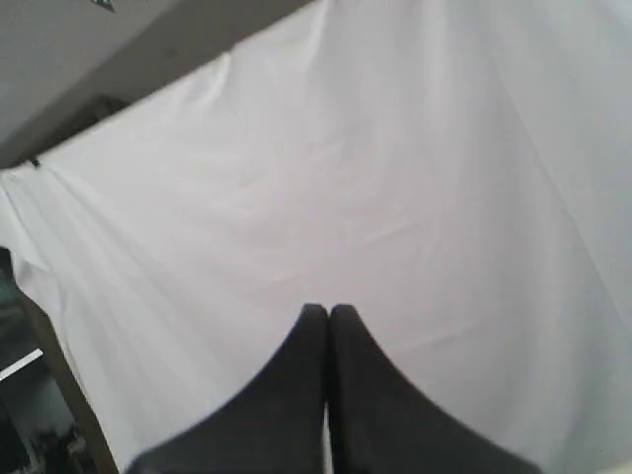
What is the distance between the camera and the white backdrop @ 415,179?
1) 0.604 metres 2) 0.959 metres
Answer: 2) 0.959 metres
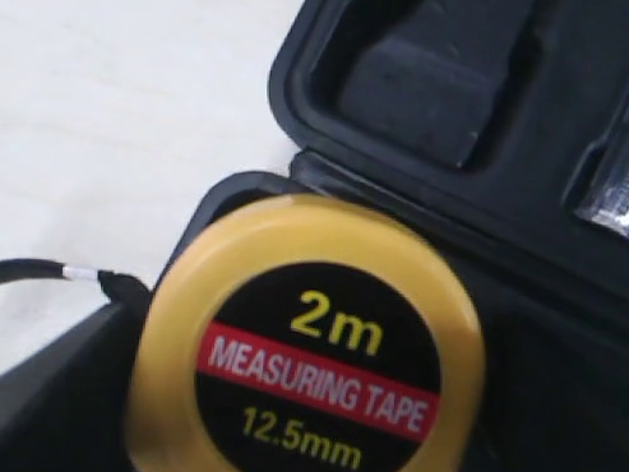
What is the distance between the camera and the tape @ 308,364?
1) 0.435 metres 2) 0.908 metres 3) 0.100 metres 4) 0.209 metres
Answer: 3) 0.100 metres
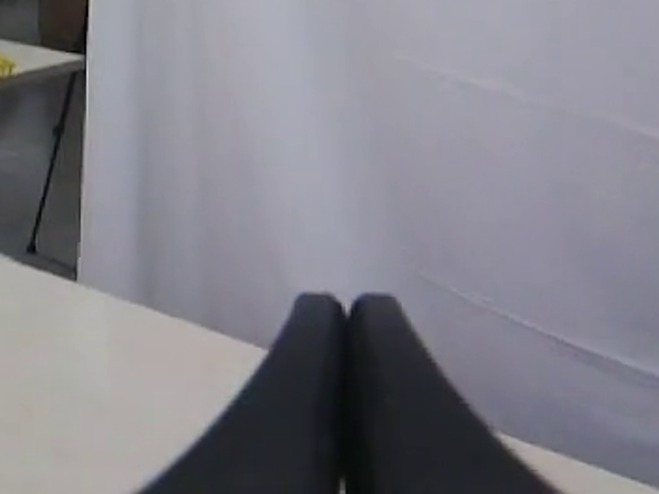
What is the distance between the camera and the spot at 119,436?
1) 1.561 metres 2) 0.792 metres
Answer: 2) 0.792 metres
